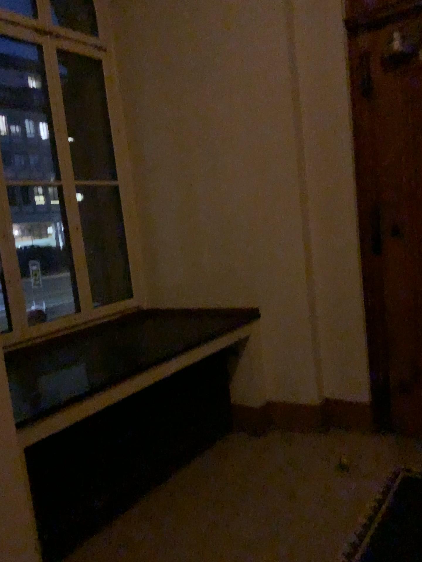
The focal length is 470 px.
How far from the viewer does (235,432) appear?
354 centimetres

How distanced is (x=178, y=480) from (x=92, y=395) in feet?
3.54

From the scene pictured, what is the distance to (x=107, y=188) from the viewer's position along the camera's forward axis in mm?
3912

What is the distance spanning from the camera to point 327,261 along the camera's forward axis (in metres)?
3.41

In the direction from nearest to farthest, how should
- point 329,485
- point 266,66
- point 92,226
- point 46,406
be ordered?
point 46,406
point 329,485
point 266,66
point 92,226

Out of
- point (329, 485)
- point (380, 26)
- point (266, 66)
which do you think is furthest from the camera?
point (266, 66)

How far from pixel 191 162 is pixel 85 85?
4.17ft

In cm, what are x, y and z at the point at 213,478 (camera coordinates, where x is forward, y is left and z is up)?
(295, -2, -129)

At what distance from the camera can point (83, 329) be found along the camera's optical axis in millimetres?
3453

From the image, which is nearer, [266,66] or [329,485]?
[329,485]

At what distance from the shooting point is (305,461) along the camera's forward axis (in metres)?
3.04

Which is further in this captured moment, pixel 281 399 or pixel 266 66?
pixel 281 399

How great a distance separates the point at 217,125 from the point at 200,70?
17.0 inches

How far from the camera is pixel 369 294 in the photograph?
332 centimetres

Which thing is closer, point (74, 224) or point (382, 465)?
point (382, 465)

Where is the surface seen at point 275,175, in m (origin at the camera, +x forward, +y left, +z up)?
(3.34, -0.46, 0.71)

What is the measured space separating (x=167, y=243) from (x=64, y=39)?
1.69m

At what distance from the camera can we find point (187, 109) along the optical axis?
3.59 metres

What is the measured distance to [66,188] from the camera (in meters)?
3.25

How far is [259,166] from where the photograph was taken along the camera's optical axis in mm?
3381

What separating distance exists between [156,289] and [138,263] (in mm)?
269

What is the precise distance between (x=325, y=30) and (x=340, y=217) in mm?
1261

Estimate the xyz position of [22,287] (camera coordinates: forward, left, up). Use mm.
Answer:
(3070, 1239, -84)
